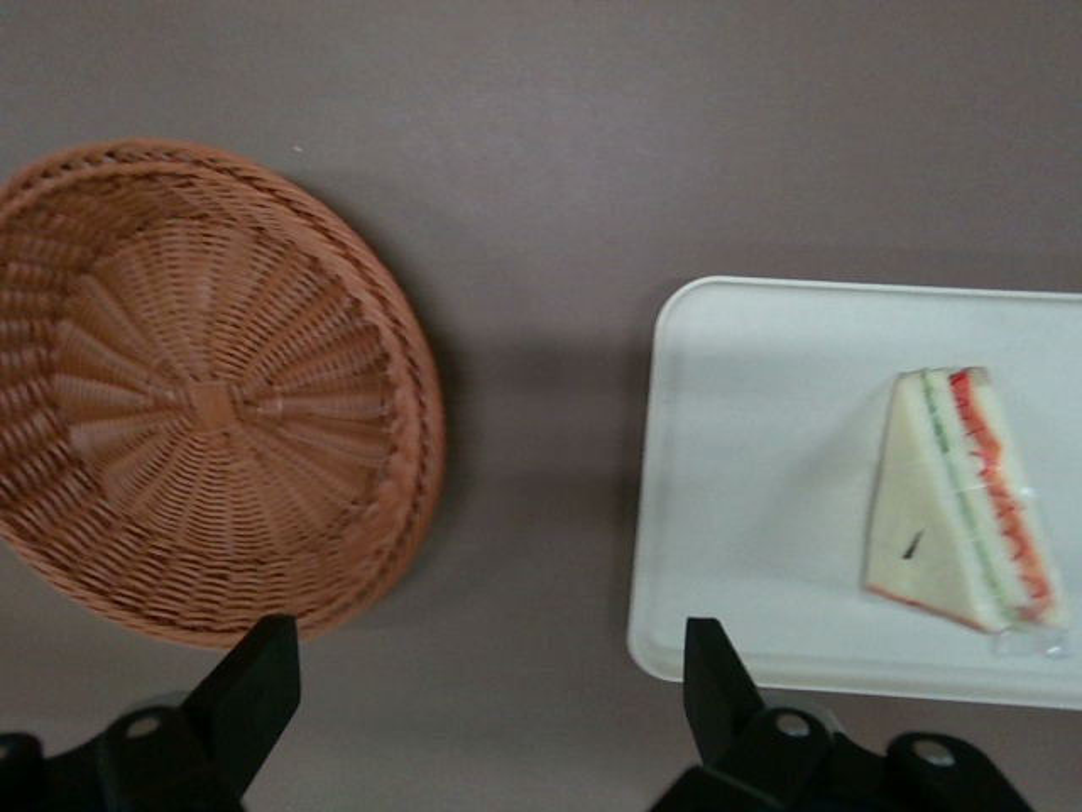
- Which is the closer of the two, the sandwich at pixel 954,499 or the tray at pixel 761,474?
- Closer: the sandwich
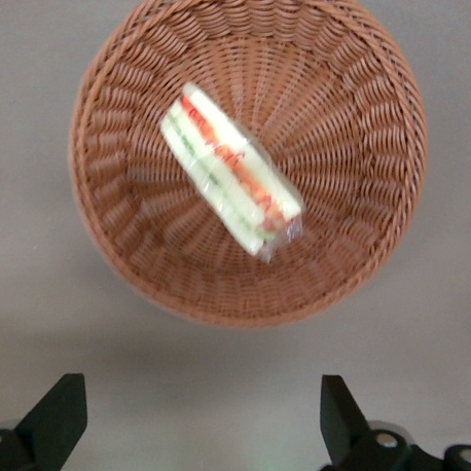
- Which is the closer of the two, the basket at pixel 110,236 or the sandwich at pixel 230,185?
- Closer: the sandwich
